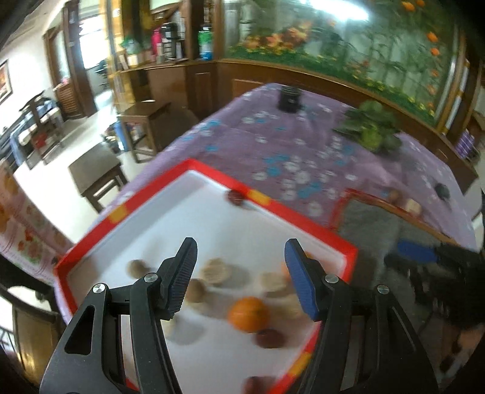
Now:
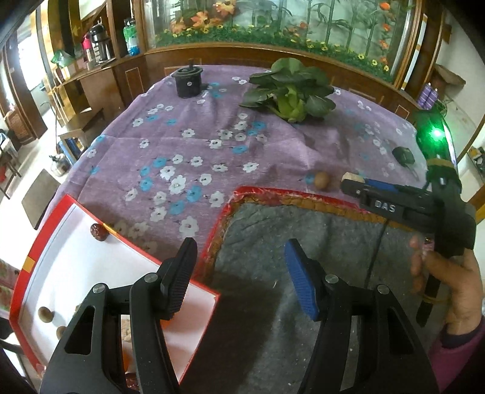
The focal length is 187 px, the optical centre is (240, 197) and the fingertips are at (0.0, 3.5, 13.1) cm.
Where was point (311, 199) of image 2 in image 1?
[390, 206]
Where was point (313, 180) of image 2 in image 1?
[388, 195]
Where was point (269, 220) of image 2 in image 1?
[369, 213]
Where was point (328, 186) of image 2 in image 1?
[396, 200]
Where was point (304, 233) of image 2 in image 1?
[387, 227]
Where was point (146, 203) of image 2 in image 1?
[275, 185]
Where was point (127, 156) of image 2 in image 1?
[246, 145]
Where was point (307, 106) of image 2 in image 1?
[385, 141]
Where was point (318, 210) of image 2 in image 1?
[394, 213]
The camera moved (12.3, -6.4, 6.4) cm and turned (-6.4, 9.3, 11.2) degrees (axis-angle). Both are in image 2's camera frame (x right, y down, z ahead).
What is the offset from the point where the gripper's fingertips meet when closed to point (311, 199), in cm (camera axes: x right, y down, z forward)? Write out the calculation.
In image 1: (390, 206)
Lens distortion: too large to triangulate
Depth ≈ 21.8 cm
Right of the camera ≈ 8.8 cm
Down from the camera ≈ 0.2 cm
Offset = (right, down, depth) - fingertips = (8.8, 0.2, 21.8) - (0.0, 3.5, 13.1) = (8.8, -3.3, 8.7) cm
Is that point where the fingertips would close? no
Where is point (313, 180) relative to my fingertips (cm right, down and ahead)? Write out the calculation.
In image 1: (388, 195)
Lens distortion: too large to triangulate
Depth ≈ 23.9 cm
Right of the camera ≈ 9.9 cm
Down from the camera ≈ -2.3 cm
Offset = (right, down, depth) - fingertips = (9.9, -2.3, 23.9) - (0.0, 3.5, 13.1) = (9.9, -5.8, 10.8) cm
Is that point where the fingertips would close? no
